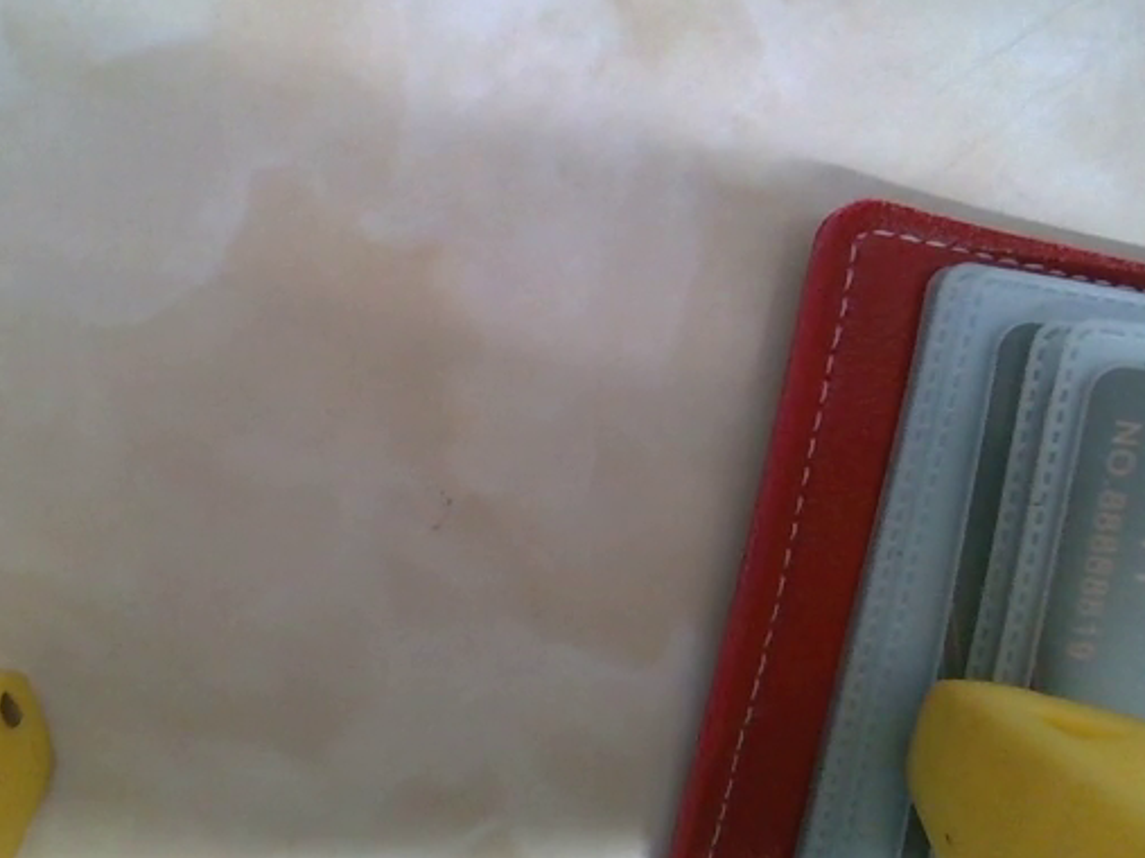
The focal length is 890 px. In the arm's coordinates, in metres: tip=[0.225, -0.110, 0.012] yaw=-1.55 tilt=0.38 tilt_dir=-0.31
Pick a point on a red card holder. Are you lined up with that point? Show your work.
Red card holder: pixel (877, 258)
Spot straight below the gripper: (471, 703)
Offset right in the picture ≈ 0.041 m
Offset up in the picture ≈ 0.048 m
Picture right, in the arm's axes = (cos(yaw), sin(yaw)) = (cos(-1.55), sin(-1.55)) = (0.021, -1.000)
Picture up, in the arm's axes = (-sin(yaw), cos(yaw)) = (1.000, 0.021)
Move = offset right * picture right + offset up * picture up = 0.041 * (0.021, -1.000) + 0.048 * (1.000, 0.021) = (0.049, -0.040) m
Target = tip + move = (0.225, -0.110) + (0.049, -0.040) = (0.274, -0.150) m
Distance to move = sqrt(0.049^2 + (-0.040)^2) = 0.063 m
Lined up (within 0.02 m)? 0.063 >= 0.02, so no
